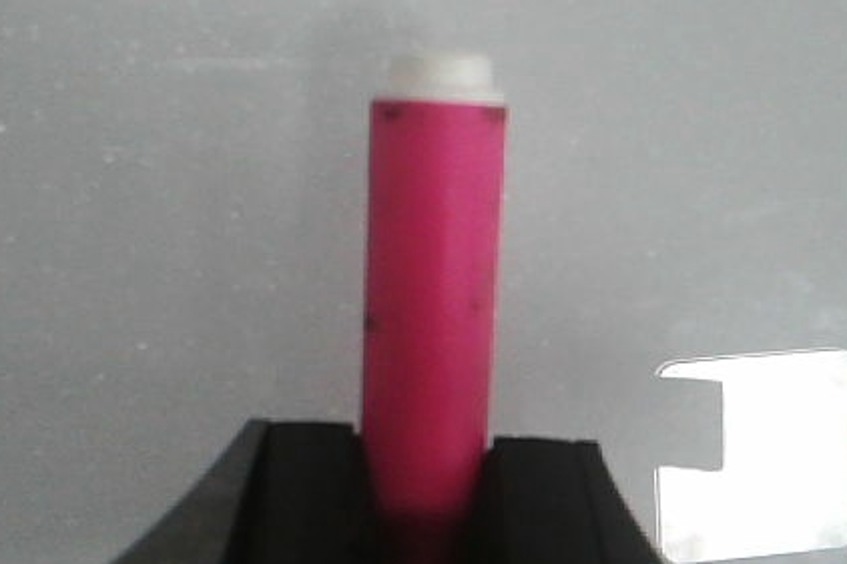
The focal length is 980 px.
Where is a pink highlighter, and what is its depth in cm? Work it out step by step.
Pixel: (438, 117)
Edge pixels: (363, 432), (485, 436)
Size in the image = √((485 − 363)² + (436 − 432)²) = 122 px
Real size ≈ 1.3 cm
Distance from the camera = focal length × real size ÷ size in the image = 980 × 1.3 ÷ 122 = 10.4 cm
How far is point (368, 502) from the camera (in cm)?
10.4
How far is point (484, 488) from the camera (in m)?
0.107
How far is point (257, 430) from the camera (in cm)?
11.1
